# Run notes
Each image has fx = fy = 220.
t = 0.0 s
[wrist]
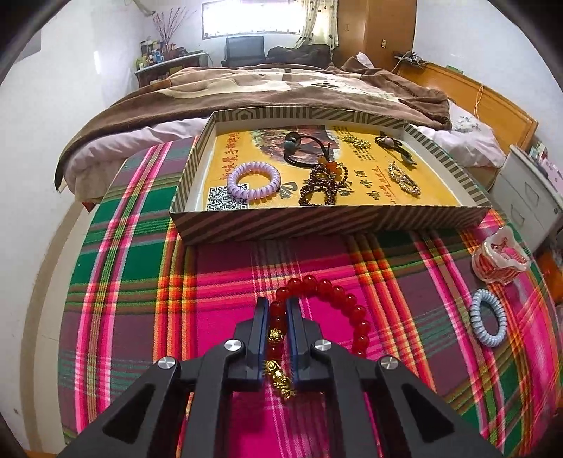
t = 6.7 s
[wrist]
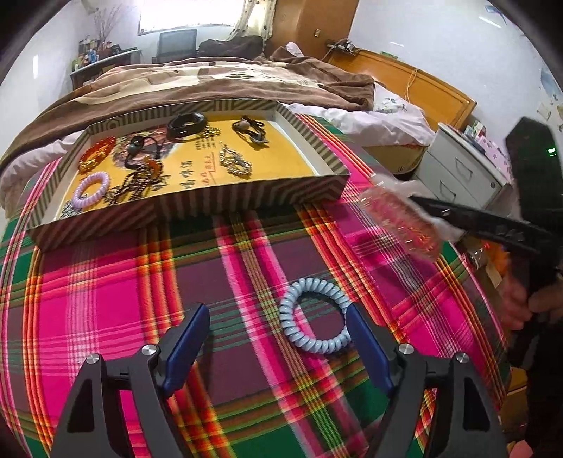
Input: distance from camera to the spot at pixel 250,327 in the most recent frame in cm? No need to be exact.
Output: About 13 cm from the camera.
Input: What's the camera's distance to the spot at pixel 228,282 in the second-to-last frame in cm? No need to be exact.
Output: About 14 cm from the camera.
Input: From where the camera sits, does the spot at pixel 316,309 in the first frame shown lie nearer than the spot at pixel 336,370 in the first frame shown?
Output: No.
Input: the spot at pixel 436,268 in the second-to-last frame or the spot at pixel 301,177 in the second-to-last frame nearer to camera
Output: The spot at pixel 436,268 in the second-to-last frame, I think.
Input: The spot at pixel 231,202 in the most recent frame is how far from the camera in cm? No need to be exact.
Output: The spot at pixel 231,202 in the most recent frame sits about 17 cm away.
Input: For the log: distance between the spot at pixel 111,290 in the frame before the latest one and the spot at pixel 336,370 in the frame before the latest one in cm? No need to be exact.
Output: It comes to 17 cm.
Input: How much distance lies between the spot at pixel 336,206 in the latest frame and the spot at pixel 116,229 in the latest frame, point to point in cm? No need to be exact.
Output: About 21 cm.
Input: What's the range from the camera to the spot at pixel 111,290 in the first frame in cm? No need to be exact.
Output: Roughly 13 cm from the viewpoint.
